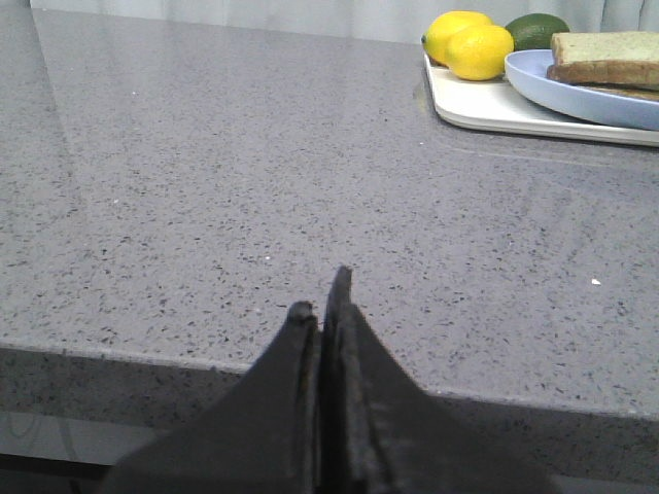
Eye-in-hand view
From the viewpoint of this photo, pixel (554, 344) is 21 cm away.
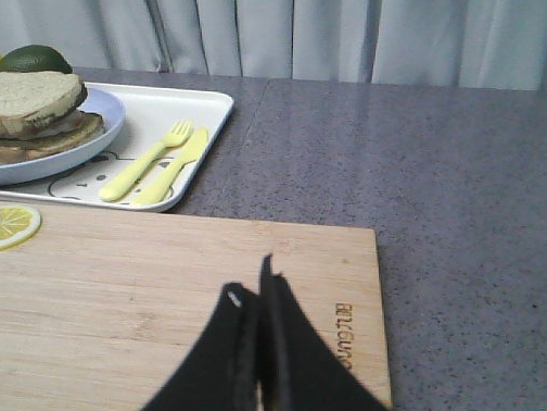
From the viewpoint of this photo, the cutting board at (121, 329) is 32 cm away.
